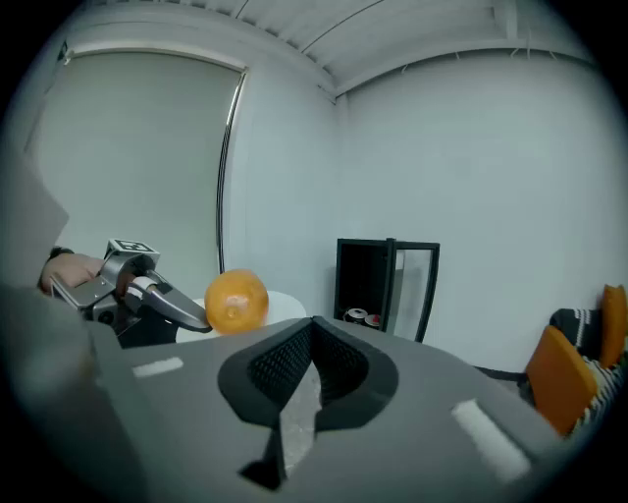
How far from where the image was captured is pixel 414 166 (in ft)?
3.321

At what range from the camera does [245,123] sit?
0.765m

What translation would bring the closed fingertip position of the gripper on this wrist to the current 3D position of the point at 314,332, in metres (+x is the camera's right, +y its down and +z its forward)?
(0.007, 0.006, -0.009)

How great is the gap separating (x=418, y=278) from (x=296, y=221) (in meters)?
0.977

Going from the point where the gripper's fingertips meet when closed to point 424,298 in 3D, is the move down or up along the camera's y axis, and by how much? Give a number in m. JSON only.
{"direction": "down", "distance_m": 0.282}

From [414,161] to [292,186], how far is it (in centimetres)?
104.6

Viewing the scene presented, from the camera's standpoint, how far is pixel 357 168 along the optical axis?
4.430 ft

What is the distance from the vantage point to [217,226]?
919mm

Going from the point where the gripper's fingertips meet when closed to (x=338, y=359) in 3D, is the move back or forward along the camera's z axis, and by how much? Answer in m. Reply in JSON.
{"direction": "back", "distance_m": 0.030}

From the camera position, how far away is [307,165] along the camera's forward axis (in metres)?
1.164

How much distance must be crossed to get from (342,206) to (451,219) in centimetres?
97.8

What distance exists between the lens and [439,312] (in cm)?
93.5

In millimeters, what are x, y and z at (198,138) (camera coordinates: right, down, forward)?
(-834, -801, 755)

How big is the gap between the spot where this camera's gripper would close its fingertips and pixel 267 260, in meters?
0.933

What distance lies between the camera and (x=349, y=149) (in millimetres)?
1383

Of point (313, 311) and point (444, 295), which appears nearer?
point (444, 295)

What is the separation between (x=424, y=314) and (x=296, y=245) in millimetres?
1064

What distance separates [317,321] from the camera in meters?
0.098

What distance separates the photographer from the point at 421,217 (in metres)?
1.026

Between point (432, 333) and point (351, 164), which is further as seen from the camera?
point (351, 164)

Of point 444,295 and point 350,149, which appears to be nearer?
point 444,295

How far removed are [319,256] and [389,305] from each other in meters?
0.732

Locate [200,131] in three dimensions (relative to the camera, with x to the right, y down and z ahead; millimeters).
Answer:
(-831, -862, 750)

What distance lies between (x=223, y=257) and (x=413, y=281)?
1.319 metres

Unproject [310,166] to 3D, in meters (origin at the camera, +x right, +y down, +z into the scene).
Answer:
(-0.033, -0.714, 1.187)
